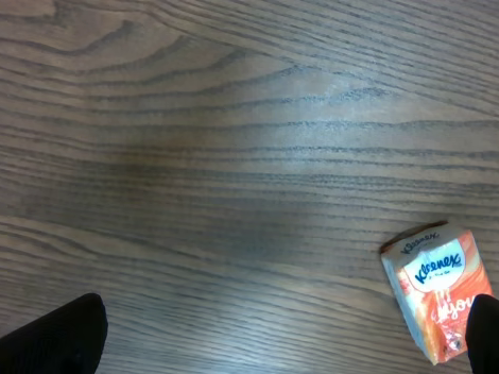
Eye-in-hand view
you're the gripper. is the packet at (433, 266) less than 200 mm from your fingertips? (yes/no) yes
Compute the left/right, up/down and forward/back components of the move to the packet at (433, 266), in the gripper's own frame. right by 91 mm, down by 57 mm, forward by 94 mm
